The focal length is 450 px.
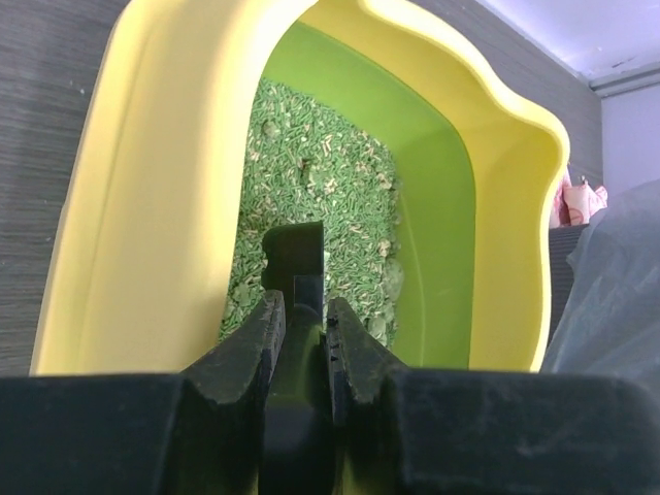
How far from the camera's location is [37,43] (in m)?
0.223

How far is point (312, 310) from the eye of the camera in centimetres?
14.8

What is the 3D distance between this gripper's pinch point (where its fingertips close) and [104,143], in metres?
0.096

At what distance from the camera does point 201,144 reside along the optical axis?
0.437ft

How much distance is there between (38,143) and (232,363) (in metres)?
0.203

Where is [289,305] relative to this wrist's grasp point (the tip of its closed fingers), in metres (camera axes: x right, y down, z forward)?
(-0.005, 0.002, 0.007)

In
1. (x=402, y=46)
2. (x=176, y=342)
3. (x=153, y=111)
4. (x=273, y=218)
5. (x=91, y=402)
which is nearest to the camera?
(x=91, y=402)

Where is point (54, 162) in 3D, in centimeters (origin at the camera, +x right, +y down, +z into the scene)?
(-14.4, -4.4, 22.5)

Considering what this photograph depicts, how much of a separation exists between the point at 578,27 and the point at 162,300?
2.356 ft

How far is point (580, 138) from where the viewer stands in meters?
0.723

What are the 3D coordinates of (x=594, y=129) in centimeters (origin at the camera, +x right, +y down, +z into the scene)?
(44.9, -20.0, 77.3)

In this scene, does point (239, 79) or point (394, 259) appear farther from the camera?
point (394, 259)

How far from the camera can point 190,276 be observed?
0.416 ft

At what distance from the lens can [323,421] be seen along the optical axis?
75mm

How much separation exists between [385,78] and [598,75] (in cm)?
68.6

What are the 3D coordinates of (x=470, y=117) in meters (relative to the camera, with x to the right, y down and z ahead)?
(0.093, -0.087, 0.301)

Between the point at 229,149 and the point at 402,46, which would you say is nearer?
the point at 229,149

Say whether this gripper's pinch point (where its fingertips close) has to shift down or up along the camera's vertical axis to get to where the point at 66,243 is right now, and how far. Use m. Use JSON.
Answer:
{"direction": "up", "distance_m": 0.020}

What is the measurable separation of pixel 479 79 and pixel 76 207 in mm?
202

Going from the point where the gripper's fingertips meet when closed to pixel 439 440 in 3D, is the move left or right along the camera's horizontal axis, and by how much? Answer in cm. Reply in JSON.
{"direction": "right", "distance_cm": 1.7}

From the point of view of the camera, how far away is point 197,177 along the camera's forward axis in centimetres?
13.1

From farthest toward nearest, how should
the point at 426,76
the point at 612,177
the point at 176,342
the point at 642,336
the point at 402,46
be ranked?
the point at 612,177 > the point at 642,336 > the point at 426,76 > the point at 402,46 > the point at 176,342

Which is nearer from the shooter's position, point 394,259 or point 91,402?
point 91,402

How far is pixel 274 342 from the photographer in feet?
0.335

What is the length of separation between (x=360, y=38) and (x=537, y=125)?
0.116 metres

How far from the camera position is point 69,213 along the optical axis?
0.158m

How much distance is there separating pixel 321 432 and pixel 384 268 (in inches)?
11.17
